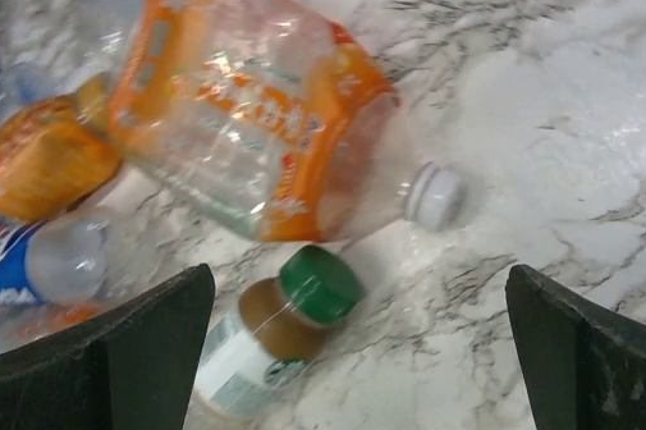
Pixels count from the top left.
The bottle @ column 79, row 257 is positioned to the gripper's left.
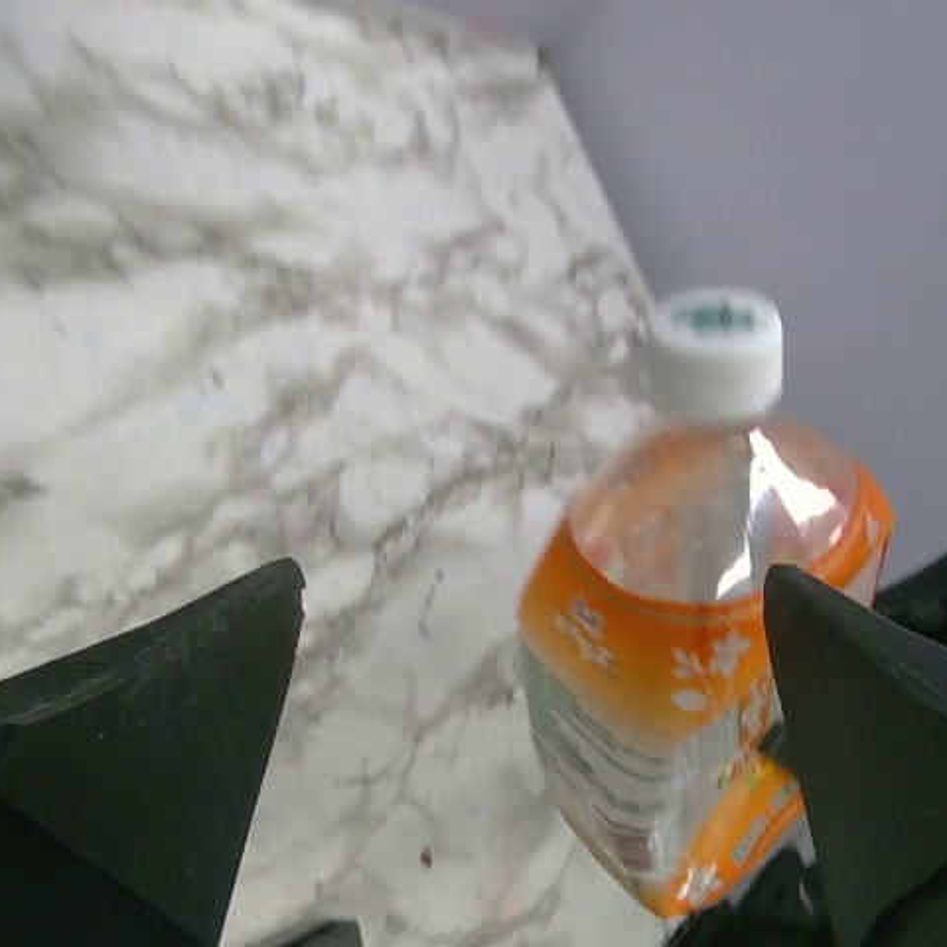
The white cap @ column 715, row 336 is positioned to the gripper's right.
